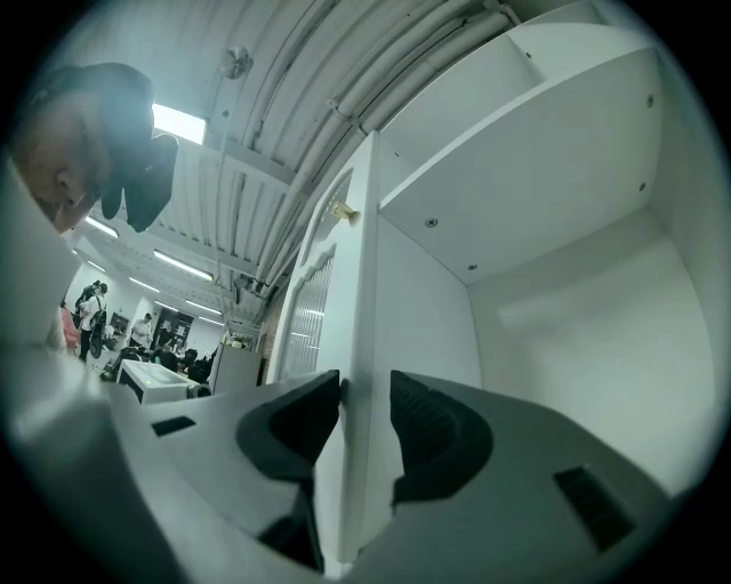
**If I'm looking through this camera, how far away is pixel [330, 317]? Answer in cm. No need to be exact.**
14 cm.

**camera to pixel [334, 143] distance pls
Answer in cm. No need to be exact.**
84 cm.

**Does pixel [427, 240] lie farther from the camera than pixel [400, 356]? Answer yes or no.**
Yes.

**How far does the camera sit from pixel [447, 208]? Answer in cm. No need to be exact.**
17 cm.

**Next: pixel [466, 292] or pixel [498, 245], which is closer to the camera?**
Pixel [498, 245].

